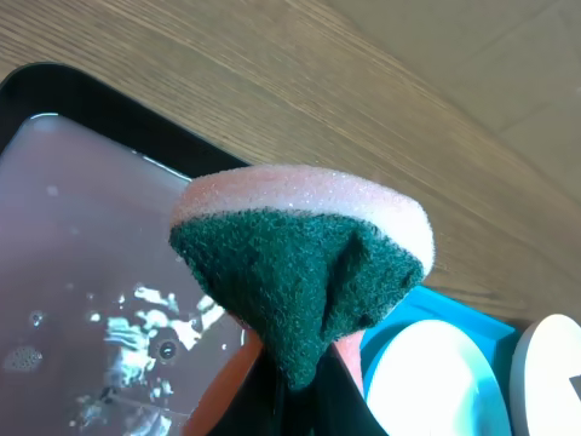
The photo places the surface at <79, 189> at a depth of 8.9 inches.
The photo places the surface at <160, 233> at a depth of 9.7 inches.
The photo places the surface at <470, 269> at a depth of 17.2 inches.
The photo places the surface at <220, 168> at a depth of 10.2 inches.
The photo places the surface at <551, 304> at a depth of 20.6 inches.
